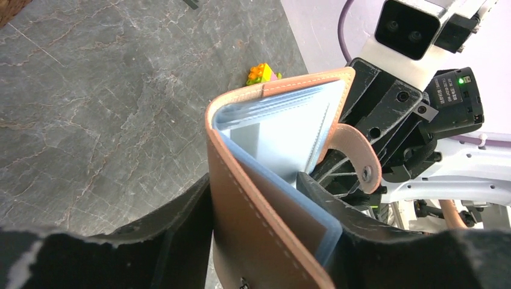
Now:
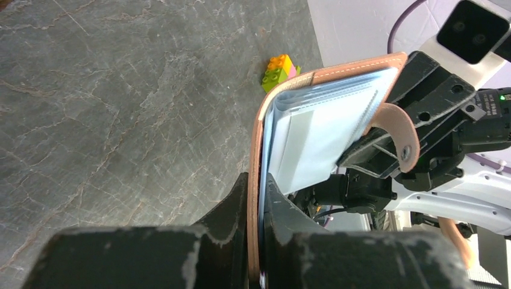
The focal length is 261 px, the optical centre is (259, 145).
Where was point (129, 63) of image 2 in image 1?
[107, 88]
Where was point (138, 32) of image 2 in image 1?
[113, 58]
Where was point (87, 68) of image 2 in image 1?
[65, 97]
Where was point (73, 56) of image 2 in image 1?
[50, 87]
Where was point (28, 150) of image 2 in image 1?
[10, 182]
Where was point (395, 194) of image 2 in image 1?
[385, 187]
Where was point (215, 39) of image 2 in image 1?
[192, 56]
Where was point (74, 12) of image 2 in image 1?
[47, 46]
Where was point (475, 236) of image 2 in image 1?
[479, 224]
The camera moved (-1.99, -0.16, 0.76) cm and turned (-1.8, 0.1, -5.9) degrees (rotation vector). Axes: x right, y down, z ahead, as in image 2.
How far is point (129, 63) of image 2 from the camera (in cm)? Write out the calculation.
Match in image 1: (107, 88)
Lens distortion: small
Corrected for the turn = (107, 88) rotated by (1.8, -0.1, 5.9) degrees = (112, 64)
Disparity in x = 112 - 129 = -17 px
Pixels from centre = 112 - 259 = -147 px
Depth = (focal length * move right - pixels from centre * move ahead) / disparity = (261 * (-1.99) - (-147) * 0.76) / (-17) = (-519.39 - (-111.72)) / (-17) = -407.67 / (-17) = 24.0 cm
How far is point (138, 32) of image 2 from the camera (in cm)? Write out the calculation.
Match in image 1: (113, 58)
Lens distortion: small
Corrected for the turn = (113, 58) rotated by (1.8, -0.1, 5.9) degrees = (121, 34)
Disparity in x = 121 - 138 = -17 px
Pixels from centre = 121 - 259 = -138 px
Depth = (focal length * move right - pixels from centre * move ahead) / disparity = (261 * (-1.99) - (-138) * 0.76) / (-17) = (-519.39 - (-104.88)) / (-17) = -414.51 / (-17) = 24.4 cm
